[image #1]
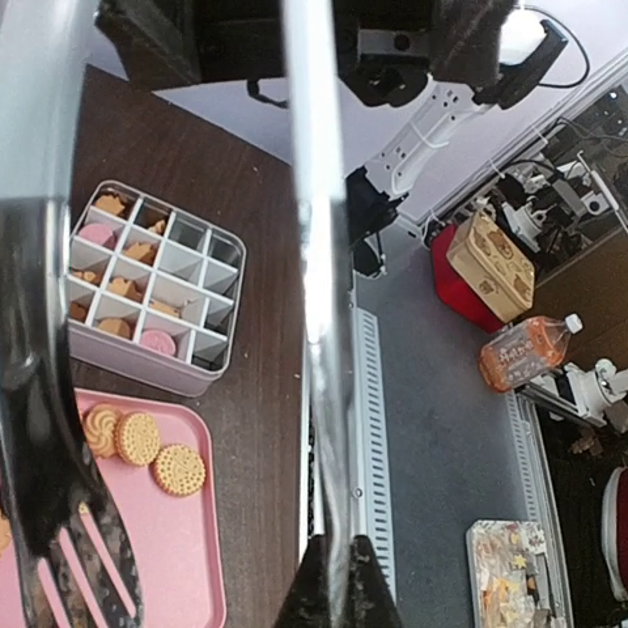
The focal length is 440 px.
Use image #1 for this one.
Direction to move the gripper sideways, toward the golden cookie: left.
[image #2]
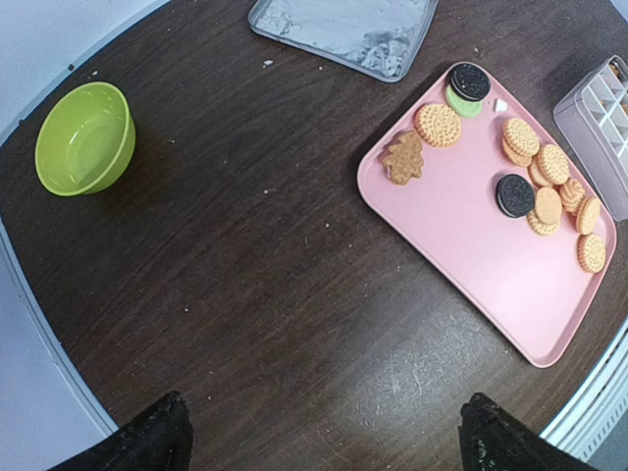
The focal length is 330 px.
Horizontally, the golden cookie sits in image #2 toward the right.
